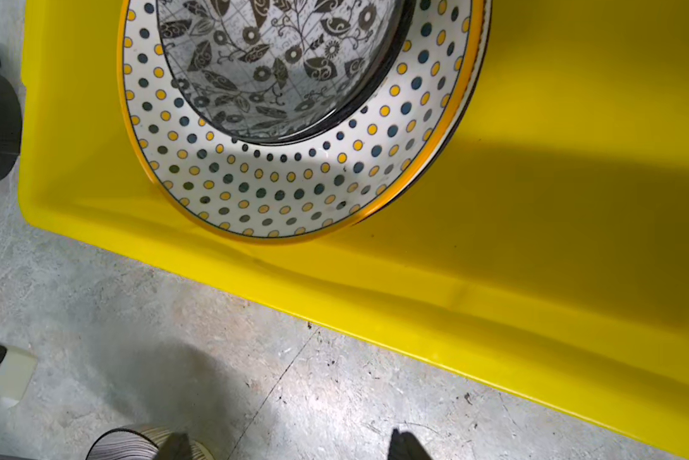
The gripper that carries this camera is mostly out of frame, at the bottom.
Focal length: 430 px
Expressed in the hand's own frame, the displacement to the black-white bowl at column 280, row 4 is 0 cm to the left, 8 cm up and 18 cm forward.
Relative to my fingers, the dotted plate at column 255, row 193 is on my left.
